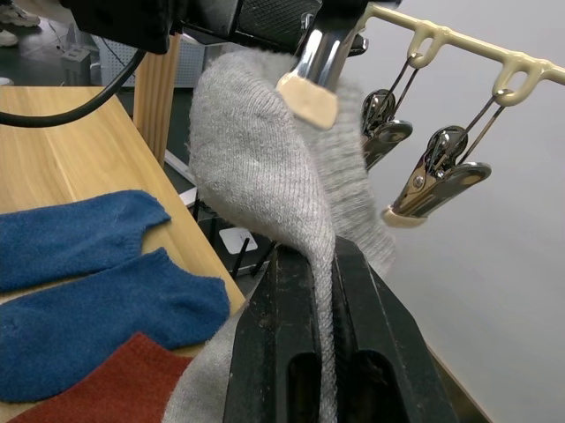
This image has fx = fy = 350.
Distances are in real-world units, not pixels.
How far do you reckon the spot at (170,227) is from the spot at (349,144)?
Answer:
About 26.3 cm
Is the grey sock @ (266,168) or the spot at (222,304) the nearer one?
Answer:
The grey sock @ (266,168)
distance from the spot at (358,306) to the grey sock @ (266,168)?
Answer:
About 3.9 cm
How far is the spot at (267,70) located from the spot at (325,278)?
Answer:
About 7.8 cm
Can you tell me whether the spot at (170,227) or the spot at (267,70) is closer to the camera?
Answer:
The spot at (267,70)
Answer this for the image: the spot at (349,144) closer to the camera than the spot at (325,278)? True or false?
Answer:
False
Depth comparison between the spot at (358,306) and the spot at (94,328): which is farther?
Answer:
The spot at (94,328)
